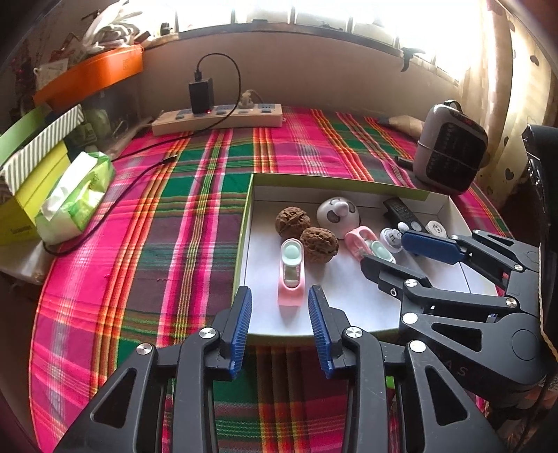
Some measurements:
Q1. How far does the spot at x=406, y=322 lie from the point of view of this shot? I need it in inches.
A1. 3 in

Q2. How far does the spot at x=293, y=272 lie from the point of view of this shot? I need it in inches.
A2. 6 in

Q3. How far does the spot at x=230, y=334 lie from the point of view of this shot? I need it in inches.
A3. 3 in

